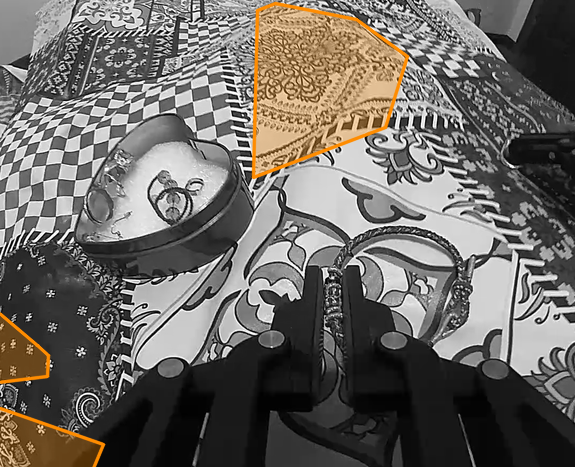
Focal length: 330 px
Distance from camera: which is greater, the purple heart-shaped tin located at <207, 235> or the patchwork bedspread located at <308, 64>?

the patchwork bedspread

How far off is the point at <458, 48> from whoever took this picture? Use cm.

approx. 31.5 cm

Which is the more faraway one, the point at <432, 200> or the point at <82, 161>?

the point at <82, 161>

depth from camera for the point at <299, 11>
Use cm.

approx. 31.8 cm

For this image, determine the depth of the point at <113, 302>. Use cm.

approx. 16.4 cm

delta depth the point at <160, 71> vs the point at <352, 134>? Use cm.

approx. 13.6 cm

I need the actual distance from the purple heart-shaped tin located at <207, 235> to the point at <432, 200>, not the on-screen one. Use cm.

approx. 11.2 cm

